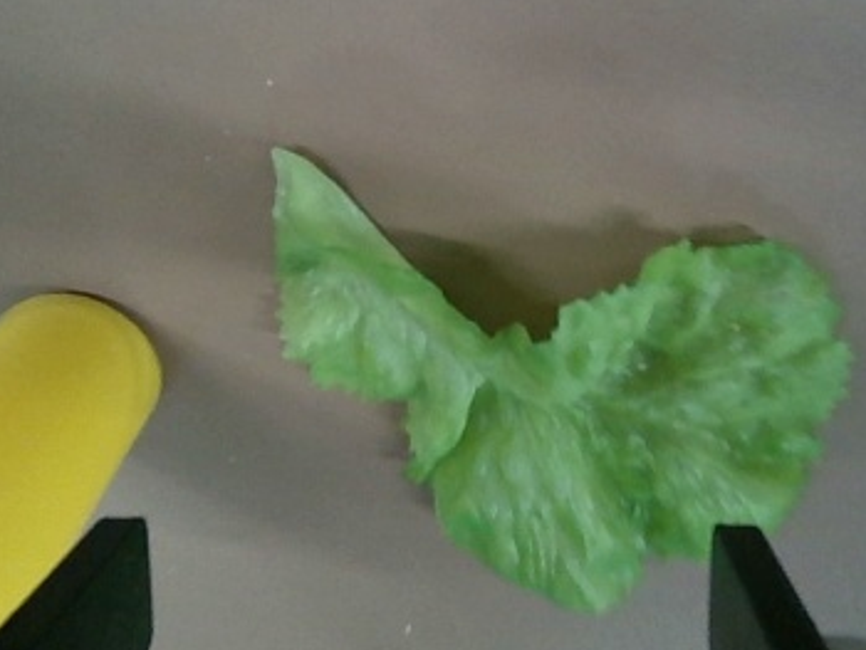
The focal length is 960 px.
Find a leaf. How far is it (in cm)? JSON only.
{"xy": [572, 391], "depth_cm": 23.5}
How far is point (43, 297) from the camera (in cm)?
25.3
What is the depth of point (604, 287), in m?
0.250
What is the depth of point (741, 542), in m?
0.138
